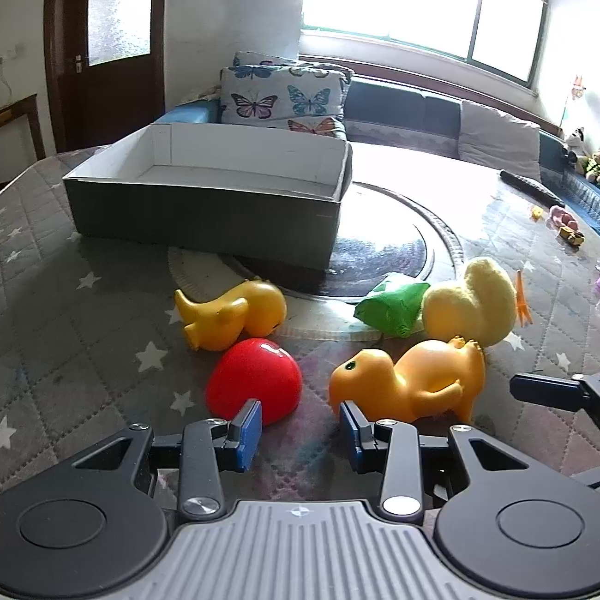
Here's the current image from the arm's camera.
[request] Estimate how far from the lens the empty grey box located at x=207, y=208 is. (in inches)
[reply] 10.7 in
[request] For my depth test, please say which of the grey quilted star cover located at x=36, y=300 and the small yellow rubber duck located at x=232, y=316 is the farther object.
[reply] the grey quilted star cover
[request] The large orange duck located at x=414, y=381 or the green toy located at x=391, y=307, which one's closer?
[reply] the large orange duck
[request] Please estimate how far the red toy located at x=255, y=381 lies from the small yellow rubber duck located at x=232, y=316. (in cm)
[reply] 4.4 cm
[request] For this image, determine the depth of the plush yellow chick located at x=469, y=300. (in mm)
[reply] 220 mm
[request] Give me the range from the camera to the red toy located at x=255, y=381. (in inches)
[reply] 7.5 in
